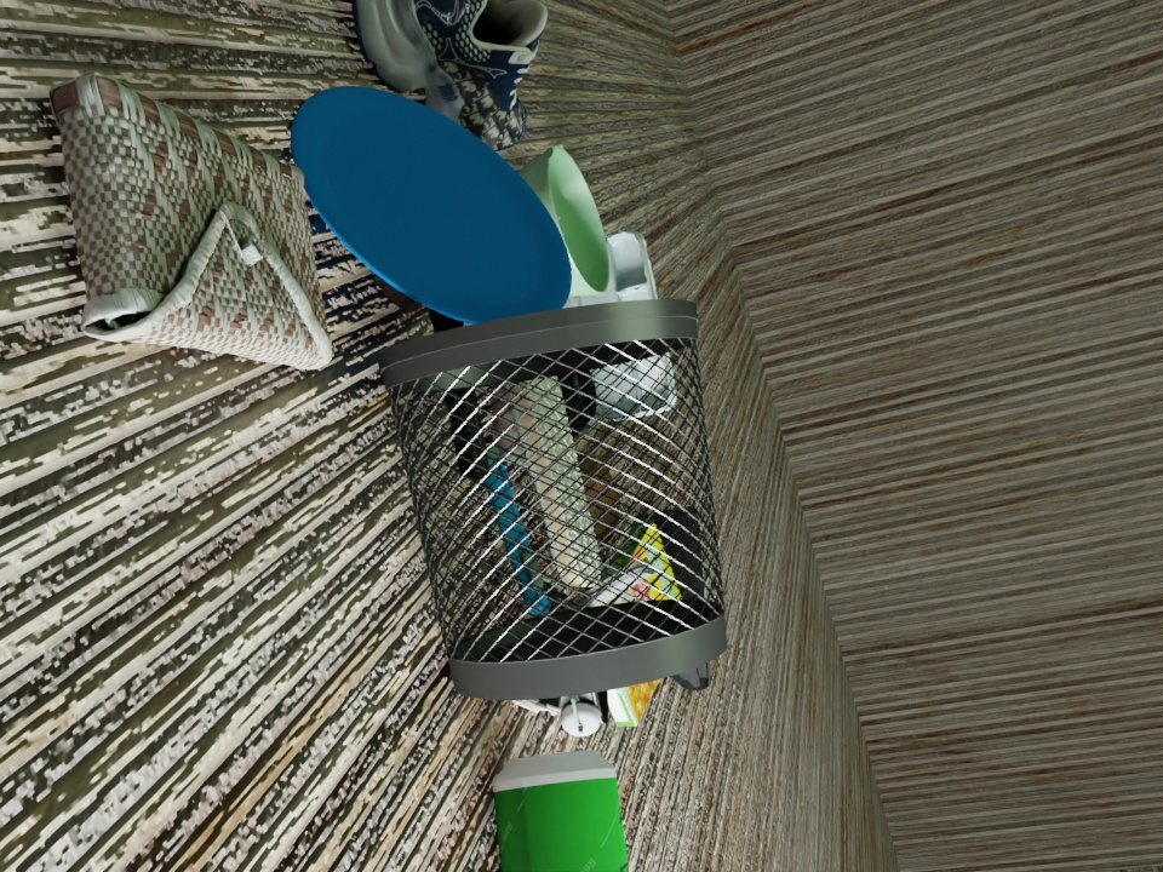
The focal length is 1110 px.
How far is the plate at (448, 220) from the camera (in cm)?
77.9
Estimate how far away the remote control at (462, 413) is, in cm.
88.1
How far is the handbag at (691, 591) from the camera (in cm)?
133.2
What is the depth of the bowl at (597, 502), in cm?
116.3
